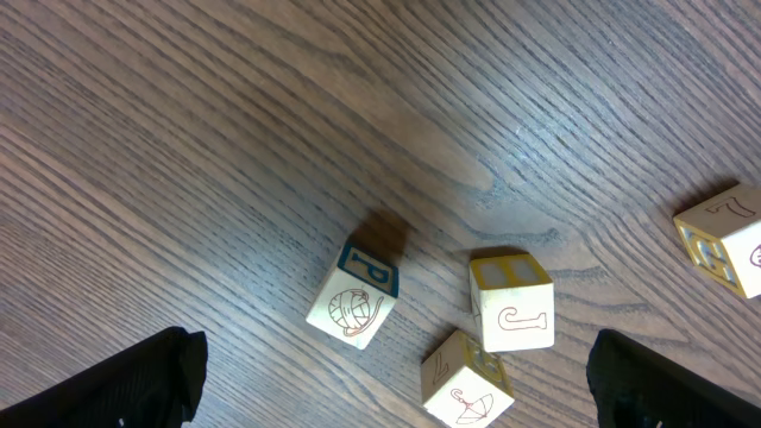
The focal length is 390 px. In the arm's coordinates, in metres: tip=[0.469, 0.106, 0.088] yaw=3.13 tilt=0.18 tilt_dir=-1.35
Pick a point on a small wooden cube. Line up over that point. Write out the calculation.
Small wooden cube: at (511, 283)
Going straight down, the gripper lands at: (388, 231)
Error right in the image ~ 0.052 m
Error up in the image ~ -0.012 m
Image right, in the arm's axes = (cos(yaw), sin(yaw)) = (cos(3.13), sin(3.13)) = (-1.000, 0.012)
Image up, in the arm's axes = (-sin(yaw), cos(yaw)) = (-0.012, -1.000)
Move = error right * image right + error up * image up = 0.052 * (-1.000, 0.012) + (-0.012) * (-0.012, -1.000) = (-0.052, 0.013) m
Target = tip + move = (0.469, 0.106) + (-0.052, 0.013) = (0.417, 0.119) m
Length of the move = sqrt((-0.052)**2 + 0.013**2) = 0.054 m
Lined up before moving (within 0.02 m)? 0.054 >= 0.02, so no
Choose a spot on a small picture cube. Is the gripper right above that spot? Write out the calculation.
Small picture cube: at (358, 295)
Going straight down, the gripper lands at: (388, 231)
Error right in the image ~ -0.012 m
Error up in the image ~ -0.018 m
Image right, in the arm's axes = (cos(yaw), sin(yaw)) = (cos(3.13), sin(3.13)) = (-1.000, 0.012)
Image up, in the arm's axes = (-sin(yaw), cos(yaw)) = (-0.012, -1.000)
Move = error right * image right + error up * image up = -0.012 * (-1.000, 0.012) + (-0.018) * (-0.012, -1.000) = (0.012, 0.018) m
Target = tip + move = (0.469, 0.106) + (0.012, 0.018) = (0.481, 0.124) m
Length of the move = sqrt(0.012**2 + 0.018**2) = 0.022 m
Lined up (within 0.02 m)? 0.022 >= 0.02, so no
